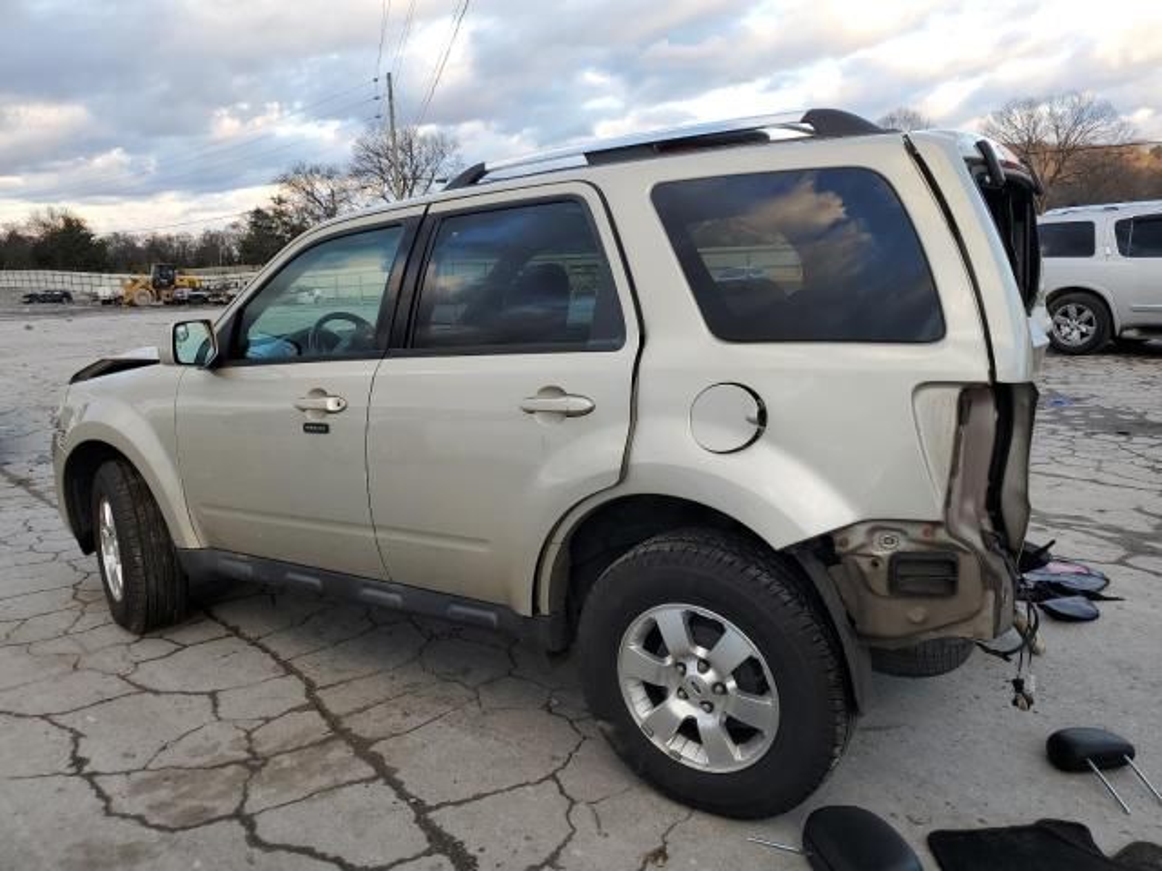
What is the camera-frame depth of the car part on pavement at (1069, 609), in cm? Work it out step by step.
Edge pixels: (1039, 608), (1099, 608)
Actual size parallel to the image plane ≈ 25.4 cm
Size in pixels = 1099 − 1039 = 60 px
Focal length ≈ 920 px
Depth = focal length × actual size ÷ size in pixels = 920 × 25.4 ÷ 60 = 389.5 cm
